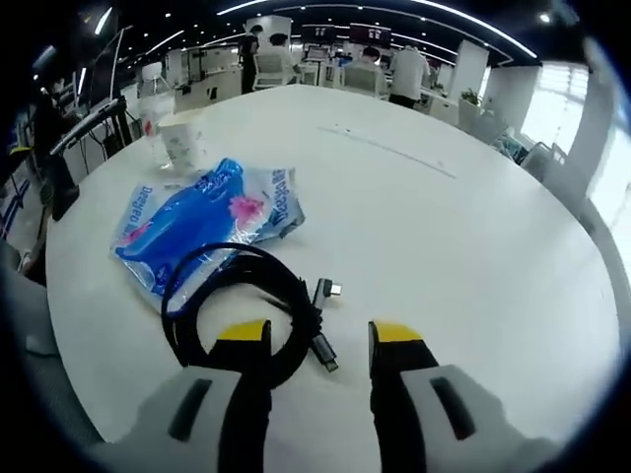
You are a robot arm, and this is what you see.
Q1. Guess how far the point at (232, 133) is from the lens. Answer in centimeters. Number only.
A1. 35.7

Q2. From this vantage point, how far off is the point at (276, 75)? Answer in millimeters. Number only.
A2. 2155

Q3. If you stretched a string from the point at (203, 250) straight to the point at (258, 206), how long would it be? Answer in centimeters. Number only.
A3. 6.3

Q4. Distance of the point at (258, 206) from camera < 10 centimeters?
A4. no

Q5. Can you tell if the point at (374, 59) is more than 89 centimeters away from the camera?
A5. yes

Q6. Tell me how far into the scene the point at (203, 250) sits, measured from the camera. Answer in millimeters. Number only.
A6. 137

